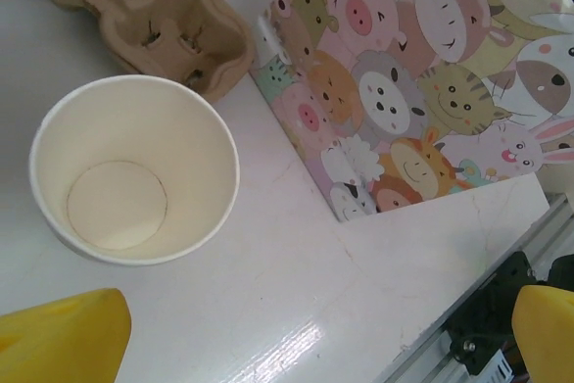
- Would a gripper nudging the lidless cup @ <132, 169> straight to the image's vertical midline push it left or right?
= right
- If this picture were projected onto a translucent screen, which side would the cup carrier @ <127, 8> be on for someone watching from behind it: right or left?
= right
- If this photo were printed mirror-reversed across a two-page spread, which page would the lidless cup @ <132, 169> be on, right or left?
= right
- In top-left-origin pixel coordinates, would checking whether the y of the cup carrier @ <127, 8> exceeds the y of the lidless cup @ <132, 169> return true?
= no
